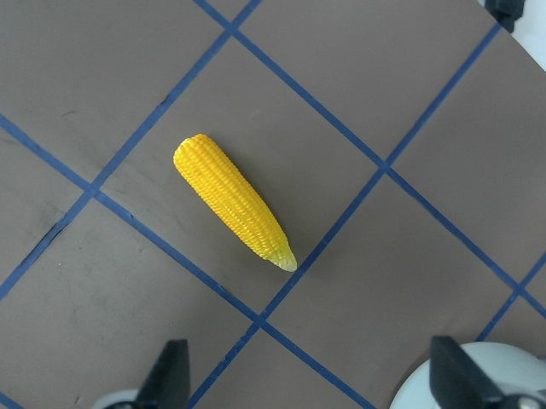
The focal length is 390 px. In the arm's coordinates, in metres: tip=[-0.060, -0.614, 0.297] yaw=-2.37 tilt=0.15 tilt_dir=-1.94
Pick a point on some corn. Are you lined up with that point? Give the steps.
Corn: pixel (231, 200)
Spot straight below the gripper: (253, 248)
Error right in the image ≈ -0.023 m
Error up in the image ≈ 0.053 m
Image right, in the arm's axes = (cos(yaw), sin(yaw)) = (cos(-2.37), sin(-2.37)) = (-0.717, -0.697)
Image up, in the arm's axes = (-sin(yaw), cos(yaw)) = (0.697, -0.717)
Move = error right × image right + error up × image up = -0.023 × (-0.717, -0.697) + 0.053 × (0.697, -0.717) = (0.053, -0.022) m
New position = tip + move = (-0.060, -0.614) + (0.053, -0.022) = (-0.007, -0.636) m
Distance to move = √(0.053² + (-0.022)²) = 0.057 m
Lined up (within 0.02 m)? 0.057 ≥ 0.02, so no
